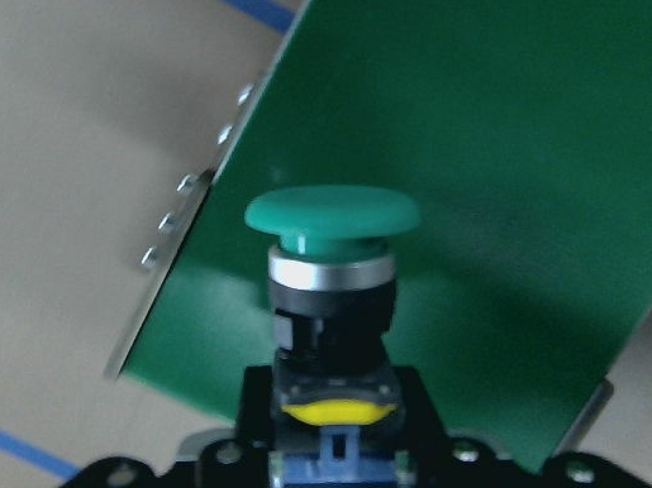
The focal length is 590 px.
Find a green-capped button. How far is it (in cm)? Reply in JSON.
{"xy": [326, 223], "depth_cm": 13.1}
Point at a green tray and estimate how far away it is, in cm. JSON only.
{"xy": [485, 61], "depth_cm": 18.4}
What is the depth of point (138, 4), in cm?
25.2
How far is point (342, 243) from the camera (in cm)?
13.4
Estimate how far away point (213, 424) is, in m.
0.28
